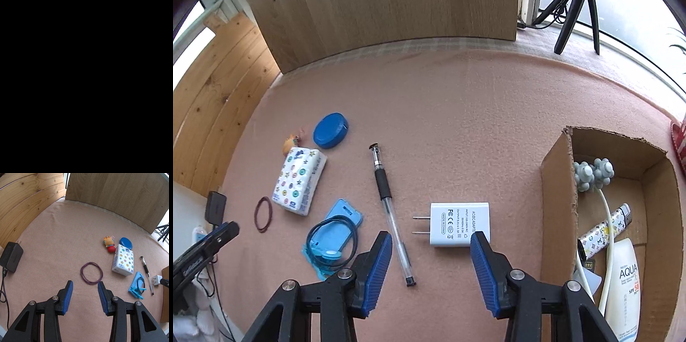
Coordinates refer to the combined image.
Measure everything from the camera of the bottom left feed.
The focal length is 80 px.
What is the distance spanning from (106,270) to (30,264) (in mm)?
188

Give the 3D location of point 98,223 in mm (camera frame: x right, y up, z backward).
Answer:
(50, 123, -270)

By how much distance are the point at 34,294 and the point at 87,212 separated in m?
0.335

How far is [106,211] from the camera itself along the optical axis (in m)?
0.341

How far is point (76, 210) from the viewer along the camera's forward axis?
29.1 centimetres

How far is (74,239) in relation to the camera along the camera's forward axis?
0.216 m

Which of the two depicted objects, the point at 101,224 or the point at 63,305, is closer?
the point at 63,305

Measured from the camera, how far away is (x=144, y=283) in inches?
7.34

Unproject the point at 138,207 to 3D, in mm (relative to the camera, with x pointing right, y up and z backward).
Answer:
(275, 263, -287)

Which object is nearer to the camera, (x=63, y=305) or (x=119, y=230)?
(x=63, y=305)

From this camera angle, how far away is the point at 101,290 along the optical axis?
94 mm

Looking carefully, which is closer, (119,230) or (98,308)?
(98,308)

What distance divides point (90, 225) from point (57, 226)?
0.356 feet

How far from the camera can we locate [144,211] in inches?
11.28

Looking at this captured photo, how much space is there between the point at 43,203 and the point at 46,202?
23 mm

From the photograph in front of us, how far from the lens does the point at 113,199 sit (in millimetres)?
301

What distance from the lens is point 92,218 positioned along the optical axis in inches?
11.02
